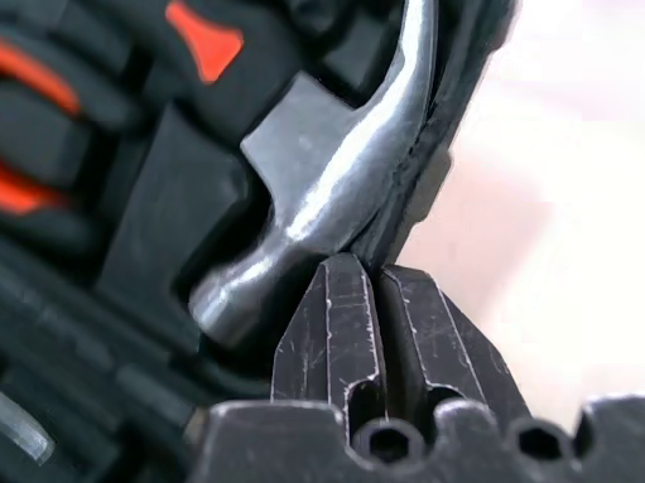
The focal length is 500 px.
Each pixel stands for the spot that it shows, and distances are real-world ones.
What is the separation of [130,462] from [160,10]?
81 millimetres

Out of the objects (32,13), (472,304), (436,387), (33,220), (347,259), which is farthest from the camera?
(472,304)

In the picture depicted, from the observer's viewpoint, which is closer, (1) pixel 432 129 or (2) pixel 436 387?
(2) pixel 436 387

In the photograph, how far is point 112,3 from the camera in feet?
0.290

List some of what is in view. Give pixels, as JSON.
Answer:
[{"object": "hammer", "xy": [341, 174]}]

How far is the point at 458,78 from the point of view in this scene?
0.091 metres

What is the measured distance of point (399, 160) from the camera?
0.303ft

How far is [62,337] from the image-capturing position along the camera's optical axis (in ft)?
0.318

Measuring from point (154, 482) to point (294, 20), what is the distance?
87 millimetres

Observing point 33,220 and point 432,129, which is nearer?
point 432,129

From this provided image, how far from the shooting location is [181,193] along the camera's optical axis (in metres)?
0.095

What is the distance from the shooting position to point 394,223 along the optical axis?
9.3cm

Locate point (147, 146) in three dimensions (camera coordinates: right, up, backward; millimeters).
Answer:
(-33, 18, -96)

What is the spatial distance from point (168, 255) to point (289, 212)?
0.084 ft

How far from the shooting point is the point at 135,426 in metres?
0.092

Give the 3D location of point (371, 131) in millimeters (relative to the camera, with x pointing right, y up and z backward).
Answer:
(9, 19, -88)

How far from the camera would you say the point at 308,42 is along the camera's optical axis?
0.090 metres

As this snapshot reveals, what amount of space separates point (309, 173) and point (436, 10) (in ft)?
0.116
